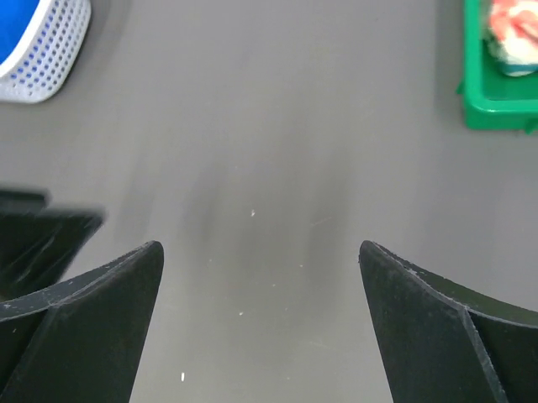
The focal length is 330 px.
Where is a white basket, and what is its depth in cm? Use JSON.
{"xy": [34, 71], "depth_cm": 44.3}
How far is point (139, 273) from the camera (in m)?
0.120
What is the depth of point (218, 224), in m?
0.370
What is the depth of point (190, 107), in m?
0.421
